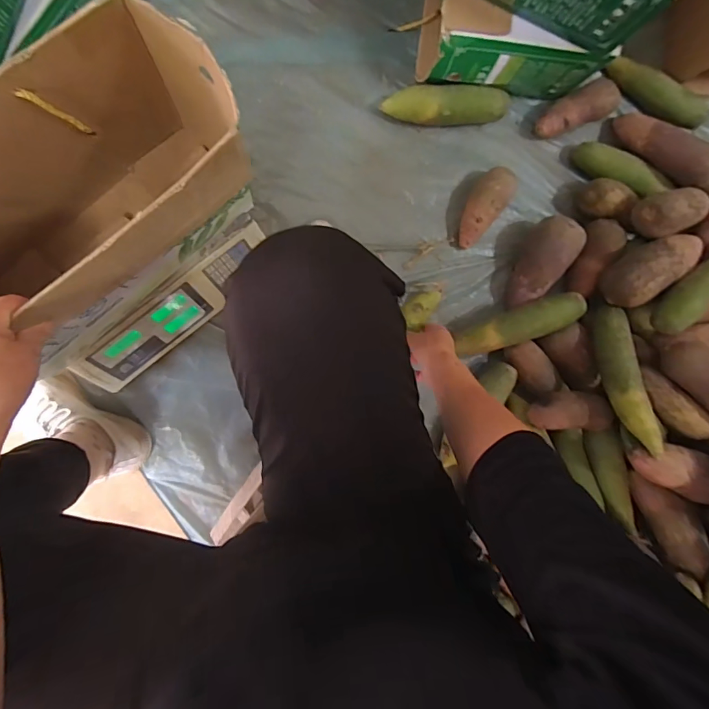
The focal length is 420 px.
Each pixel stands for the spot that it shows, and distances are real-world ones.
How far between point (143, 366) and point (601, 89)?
88.0 centimetres

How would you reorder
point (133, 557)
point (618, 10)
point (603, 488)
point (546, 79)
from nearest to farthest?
point (133, 557), point (618, 10), point (546, 79), point (603, 488)

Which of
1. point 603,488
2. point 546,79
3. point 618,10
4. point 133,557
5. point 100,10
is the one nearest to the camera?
point 100,10

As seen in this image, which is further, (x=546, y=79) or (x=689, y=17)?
(x=689, y=17)

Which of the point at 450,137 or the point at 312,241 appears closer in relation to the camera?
the point at 312,241

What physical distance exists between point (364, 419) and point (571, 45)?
0.609 m

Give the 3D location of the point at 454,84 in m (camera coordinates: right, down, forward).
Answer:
(0.156, -0.432, 0.639)

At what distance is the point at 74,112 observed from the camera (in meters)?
0.351

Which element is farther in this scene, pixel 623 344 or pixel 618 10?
pixel 623 344

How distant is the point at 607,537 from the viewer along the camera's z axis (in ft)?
1.013

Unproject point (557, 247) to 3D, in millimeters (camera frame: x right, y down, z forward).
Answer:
(317, -177, 683)

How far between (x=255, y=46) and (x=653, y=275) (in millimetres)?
718

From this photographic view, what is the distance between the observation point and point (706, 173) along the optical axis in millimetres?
684

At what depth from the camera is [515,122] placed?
28.18 inches

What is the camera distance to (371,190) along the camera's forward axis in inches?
27.24

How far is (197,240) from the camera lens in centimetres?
47.1

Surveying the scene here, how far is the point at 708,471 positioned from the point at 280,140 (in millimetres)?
814

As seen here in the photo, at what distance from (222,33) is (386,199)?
1.210 ft

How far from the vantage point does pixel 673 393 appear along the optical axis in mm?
692

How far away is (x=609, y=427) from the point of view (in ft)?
2.384

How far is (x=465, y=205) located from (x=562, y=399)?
351 mm

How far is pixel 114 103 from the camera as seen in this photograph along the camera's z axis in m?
0.387

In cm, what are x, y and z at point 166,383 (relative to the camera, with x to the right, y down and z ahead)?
(-30.6, 4.3, 65.8)
